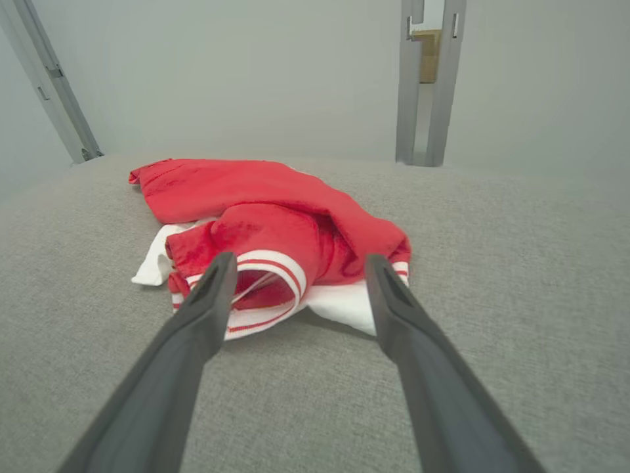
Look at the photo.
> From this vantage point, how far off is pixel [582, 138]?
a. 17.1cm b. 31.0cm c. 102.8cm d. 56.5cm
d
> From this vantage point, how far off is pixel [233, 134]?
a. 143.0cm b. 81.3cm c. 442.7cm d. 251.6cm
b
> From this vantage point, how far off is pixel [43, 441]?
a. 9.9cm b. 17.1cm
b
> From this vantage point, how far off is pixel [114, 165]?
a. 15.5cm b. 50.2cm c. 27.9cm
b
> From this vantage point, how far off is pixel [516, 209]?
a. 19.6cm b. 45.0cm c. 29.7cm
c
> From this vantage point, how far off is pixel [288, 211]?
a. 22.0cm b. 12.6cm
a
